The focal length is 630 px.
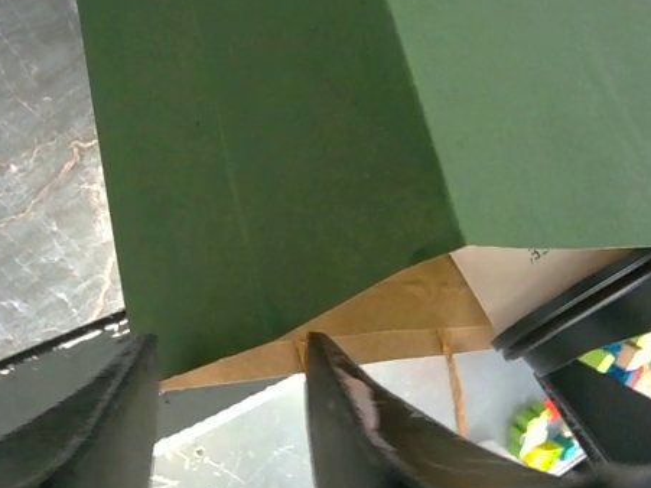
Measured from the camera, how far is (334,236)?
4.25 inches

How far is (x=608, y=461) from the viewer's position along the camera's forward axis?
229 mm

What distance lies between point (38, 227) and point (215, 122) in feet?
0.764

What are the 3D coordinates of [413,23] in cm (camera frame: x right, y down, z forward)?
(1.3, -3.5, 10.3)

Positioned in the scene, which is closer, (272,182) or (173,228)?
(272,182)

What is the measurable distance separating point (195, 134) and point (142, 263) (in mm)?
37

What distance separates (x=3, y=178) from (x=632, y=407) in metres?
0.298

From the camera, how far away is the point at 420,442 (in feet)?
0.275

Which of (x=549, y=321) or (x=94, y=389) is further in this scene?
(x=549, y=321)

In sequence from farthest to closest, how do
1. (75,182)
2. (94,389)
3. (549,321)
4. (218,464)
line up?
(218,464) → (75,182) → (549,321) → (94,389)

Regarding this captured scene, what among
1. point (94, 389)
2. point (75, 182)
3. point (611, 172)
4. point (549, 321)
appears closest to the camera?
point (94, 389)

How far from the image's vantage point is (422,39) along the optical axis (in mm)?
103

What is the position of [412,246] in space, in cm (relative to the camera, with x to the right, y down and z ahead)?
(1.3, 0.0, 9.7)

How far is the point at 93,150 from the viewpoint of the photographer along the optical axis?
12.78 inches

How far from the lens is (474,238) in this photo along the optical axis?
0.091 meters

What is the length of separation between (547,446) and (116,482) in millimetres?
861

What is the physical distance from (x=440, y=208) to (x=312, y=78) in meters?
0.036

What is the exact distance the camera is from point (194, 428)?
45.9 cm

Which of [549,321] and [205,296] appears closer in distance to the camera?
[205,296]

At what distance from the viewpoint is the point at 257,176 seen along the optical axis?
12.2 centimetres

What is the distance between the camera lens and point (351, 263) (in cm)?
10.5

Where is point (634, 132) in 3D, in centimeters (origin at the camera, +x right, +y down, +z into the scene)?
(6.2, -2.3, 13.7)
